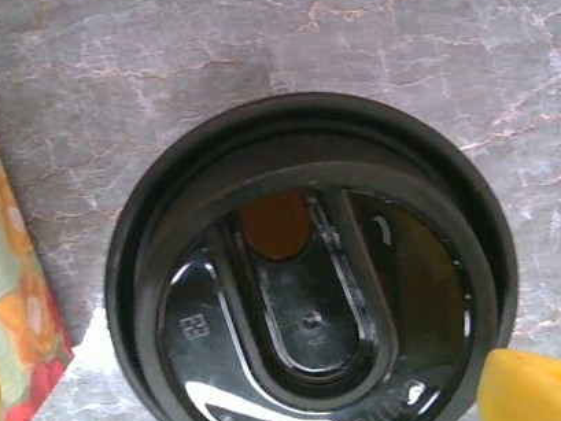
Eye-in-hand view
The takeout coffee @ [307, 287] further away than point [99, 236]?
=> nope
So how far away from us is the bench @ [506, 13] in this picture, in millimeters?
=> 216 millimeters
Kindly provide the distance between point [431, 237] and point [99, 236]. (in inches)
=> 6 inches
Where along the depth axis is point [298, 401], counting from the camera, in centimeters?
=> 11 centimeters
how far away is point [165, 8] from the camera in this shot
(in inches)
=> 8 inches
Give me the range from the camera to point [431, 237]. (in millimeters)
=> 106 millimeters
